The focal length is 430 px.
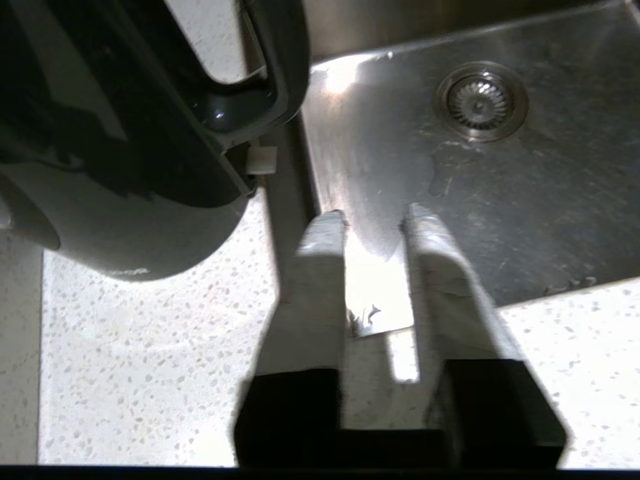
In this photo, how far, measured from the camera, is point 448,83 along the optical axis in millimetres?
569

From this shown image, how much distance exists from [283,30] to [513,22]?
497 mm

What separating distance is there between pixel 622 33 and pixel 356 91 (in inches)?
13.38

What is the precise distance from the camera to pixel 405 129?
55.9 cm

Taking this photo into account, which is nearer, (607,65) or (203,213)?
(203,213)

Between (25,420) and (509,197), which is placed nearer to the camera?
(25,420)

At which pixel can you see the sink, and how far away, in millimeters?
(541,193), 514 millimeters

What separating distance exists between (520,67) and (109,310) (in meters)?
0.55

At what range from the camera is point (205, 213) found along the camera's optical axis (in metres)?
0.25

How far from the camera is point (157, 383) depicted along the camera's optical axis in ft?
0.89

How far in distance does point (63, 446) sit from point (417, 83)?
0.53 metres

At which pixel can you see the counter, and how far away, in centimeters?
[141,374], 27.4 centimeters

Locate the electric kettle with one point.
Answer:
[81,134]

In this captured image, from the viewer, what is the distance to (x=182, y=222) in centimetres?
24.1

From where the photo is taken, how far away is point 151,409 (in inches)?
10.56

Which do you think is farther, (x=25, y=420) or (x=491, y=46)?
(x=491, y=46)

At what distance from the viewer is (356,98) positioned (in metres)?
0.56

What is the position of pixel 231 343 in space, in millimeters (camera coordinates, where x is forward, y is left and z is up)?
(277, 56, -66)

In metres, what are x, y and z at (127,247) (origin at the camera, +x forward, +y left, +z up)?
(0.238, 0.104, -0.004)

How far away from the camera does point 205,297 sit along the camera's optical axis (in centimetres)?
28.6
